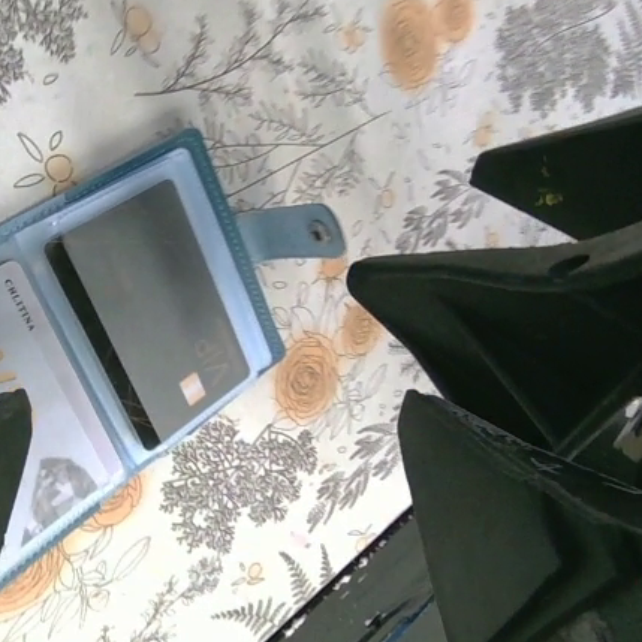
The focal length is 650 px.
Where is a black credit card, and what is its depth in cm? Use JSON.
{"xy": [129, 262], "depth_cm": 22.1}
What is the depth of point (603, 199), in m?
0.208
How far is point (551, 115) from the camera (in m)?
0.402
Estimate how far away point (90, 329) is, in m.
0.216
